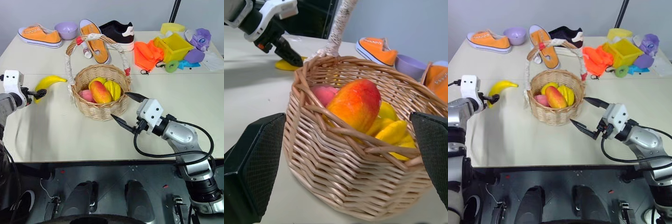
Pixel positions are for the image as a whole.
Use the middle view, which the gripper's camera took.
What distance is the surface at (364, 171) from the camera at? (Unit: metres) Around 0.144 m.
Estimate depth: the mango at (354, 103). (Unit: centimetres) The mango at (354, 103) sits about 18.2 cm away.
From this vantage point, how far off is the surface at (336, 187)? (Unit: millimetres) I'd estimate 166 mm.
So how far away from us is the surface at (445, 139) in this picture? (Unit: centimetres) 7.4 cm.
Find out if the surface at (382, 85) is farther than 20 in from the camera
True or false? False
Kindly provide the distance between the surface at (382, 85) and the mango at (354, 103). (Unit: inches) 5.5 in or so.
